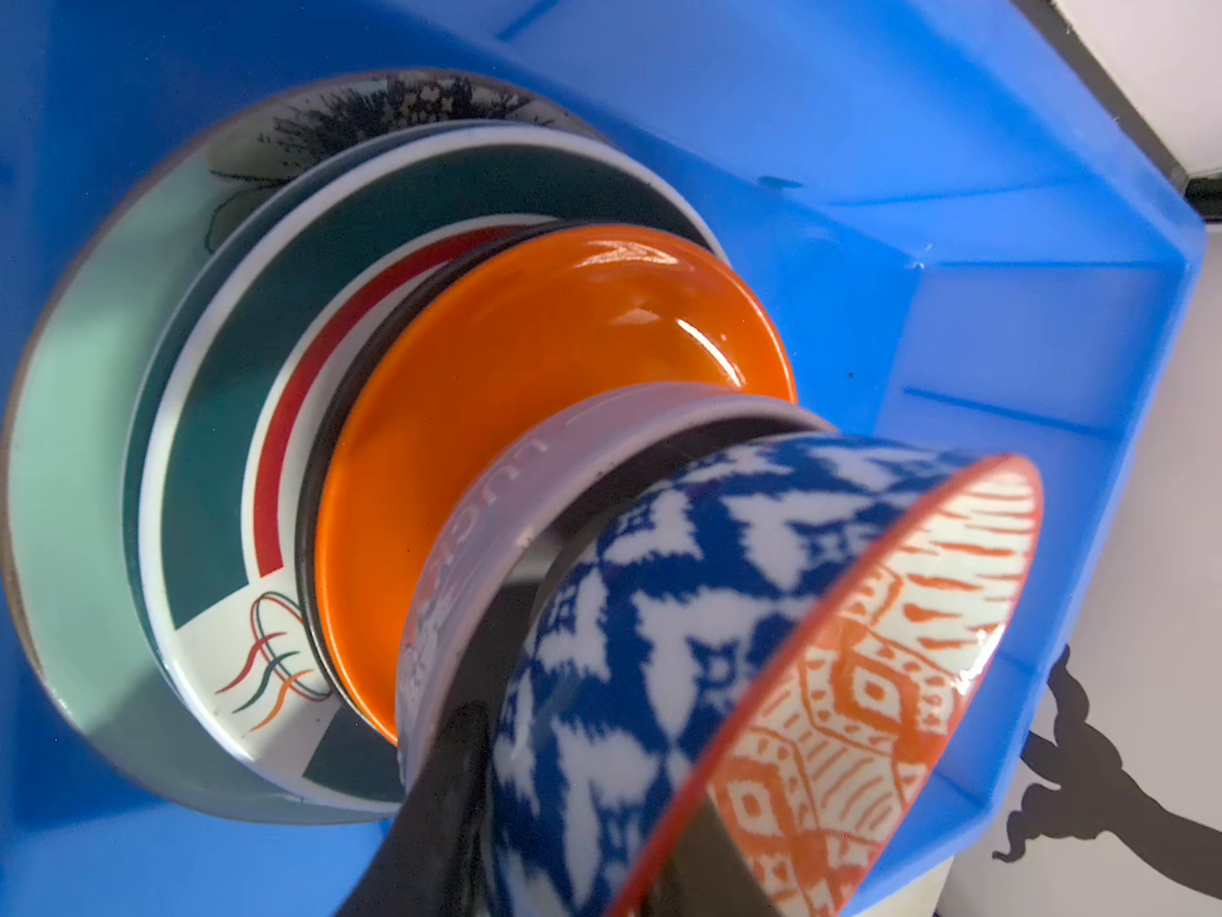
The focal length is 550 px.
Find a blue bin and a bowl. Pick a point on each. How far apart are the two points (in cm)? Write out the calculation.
Blue bin: pixel (965, 247), depth ≈ 25.0 cm
Bowl: pixel (599, 309), depth ≈ 13.8 cm
Gap in the image plane ≈ 18.4 cm
Depth gap = 25.0 - 13.8 = 11.2 cm
Total distance = √(gap in the image plane² + depth gap²) = √(18.4² + 11.2²) = 21.5 cm
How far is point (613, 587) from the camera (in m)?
0.074
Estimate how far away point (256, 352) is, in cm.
11.4
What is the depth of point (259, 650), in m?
0.129
